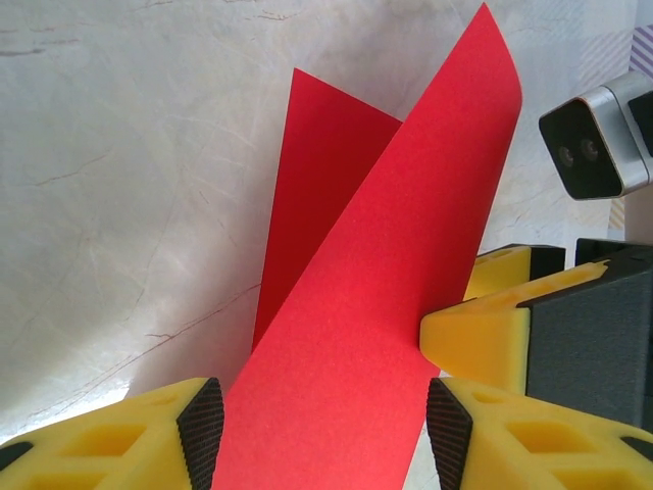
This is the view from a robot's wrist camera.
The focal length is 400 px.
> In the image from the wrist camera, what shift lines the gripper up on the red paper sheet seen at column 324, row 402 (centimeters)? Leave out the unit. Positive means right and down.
[+0.1, +2.7]
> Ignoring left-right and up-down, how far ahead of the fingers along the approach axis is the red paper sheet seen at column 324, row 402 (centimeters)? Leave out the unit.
2.3
